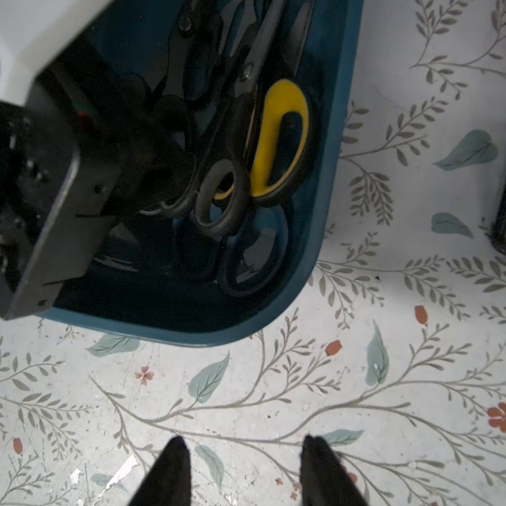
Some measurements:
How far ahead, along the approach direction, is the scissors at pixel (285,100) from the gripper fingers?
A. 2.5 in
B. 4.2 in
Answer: B. 4.2 in
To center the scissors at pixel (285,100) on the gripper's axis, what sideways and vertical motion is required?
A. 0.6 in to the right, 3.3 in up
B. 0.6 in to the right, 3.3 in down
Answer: A. 0.6 in to the right, 3.3 in up
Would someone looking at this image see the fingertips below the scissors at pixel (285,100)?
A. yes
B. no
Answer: A. yes
